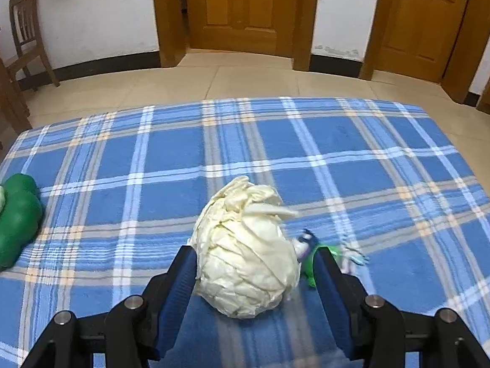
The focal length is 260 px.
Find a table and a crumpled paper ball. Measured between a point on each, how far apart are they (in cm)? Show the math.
Table: at (387, 168), depth: about 21.4 cm
Crumpled paper ball: at (246, 250), depth: about 11.3 cm
Difference in the image plane: about 13.0 cm
Depth difference = 21.4 - 11.3 = 10.1 cm
Distance = sqrt(difference in the image plane^2 + depth difference^2) = sqrt(13.0^2 + 10.1^2) = 16.5 cm
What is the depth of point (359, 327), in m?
0.067
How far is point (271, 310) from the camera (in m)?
0.136
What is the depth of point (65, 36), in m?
1.275
